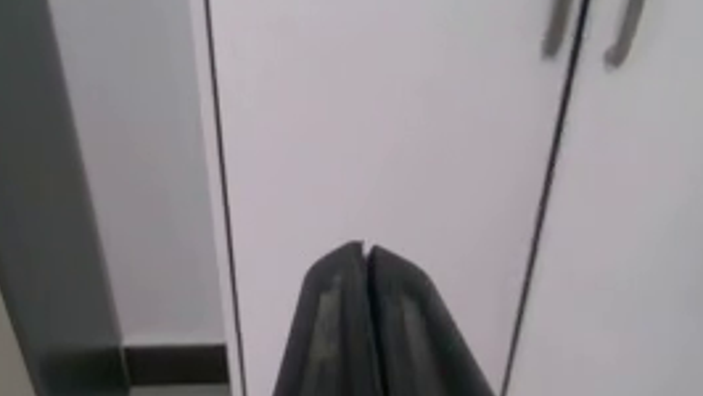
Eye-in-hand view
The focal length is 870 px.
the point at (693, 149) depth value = 731 millimeters
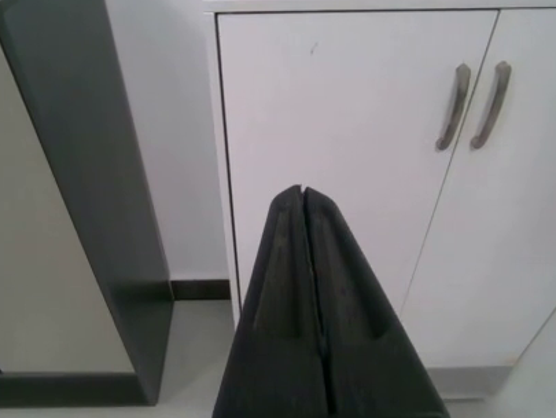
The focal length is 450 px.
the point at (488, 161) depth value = 547 millimeters
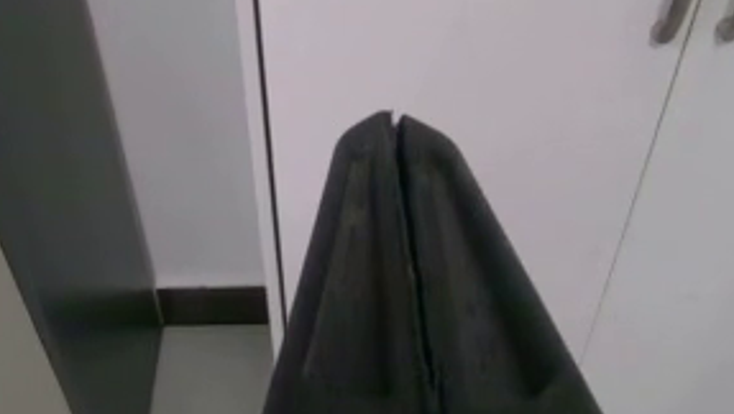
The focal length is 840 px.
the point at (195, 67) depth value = 877 millimeters
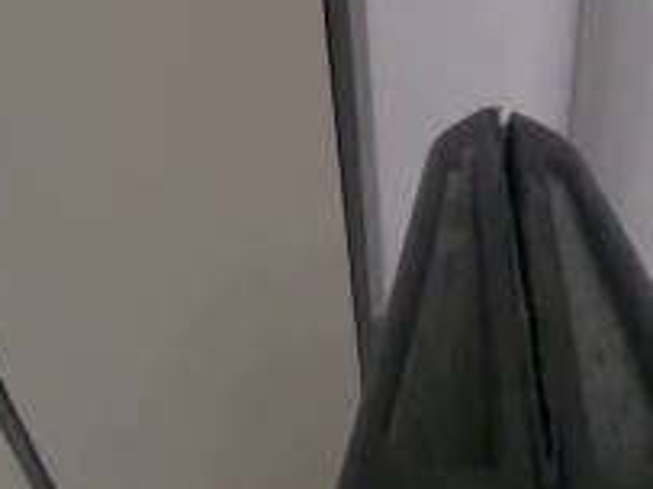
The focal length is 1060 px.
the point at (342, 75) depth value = 564 millimeters
